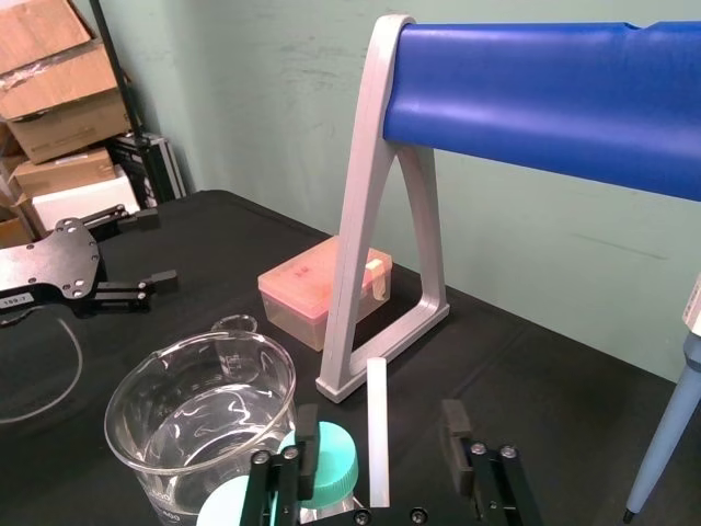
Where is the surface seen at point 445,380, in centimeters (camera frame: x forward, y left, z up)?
(37.4, -7.9, -9.6)

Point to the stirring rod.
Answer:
(378, 439)

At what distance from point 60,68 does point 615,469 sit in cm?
175.7

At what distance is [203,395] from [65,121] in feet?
5.217

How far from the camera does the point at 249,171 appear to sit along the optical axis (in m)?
1.261

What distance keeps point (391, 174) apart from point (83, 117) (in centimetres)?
124.0

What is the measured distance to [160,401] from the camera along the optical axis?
0.254 m

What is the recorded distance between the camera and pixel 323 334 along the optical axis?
1.327 ft

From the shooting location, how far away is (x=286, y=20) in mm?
876

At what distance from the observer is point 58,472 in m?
0.318

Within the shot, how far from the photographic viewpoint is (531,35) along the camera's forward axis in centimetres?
21.3

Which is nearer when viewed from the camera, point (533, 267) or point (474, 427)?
point (474, 427)

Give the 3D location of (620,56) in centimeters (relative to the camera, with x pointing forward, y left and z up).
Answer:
(18.9, -11.8, 9.5)

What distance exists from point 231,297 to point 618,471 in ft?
1.303

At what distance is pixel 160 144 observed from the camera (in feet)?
4.836

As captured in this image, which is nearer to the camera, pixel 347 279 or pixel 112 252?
pixel 347 279

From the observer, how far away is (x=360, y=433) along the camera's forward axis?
33.3 centimetres

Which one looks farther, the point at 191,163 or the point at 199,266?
the point at 191,163
